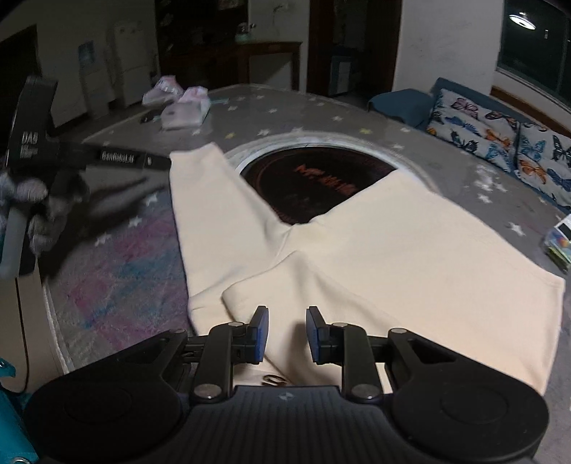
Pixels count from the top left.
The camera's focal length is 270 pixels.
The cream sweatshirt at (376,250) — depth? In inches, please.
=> 9 in
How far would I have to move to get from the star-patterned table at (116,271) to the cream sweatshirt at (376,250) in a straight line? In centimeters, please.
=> 24 cm
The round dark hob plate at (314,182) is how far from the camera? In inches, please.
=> 13 in
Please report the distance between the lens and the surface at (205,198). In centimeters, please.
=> 29 cm
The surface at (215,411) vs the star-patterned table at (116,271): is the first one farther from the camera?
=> No
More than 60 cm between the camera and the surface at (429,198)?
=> No
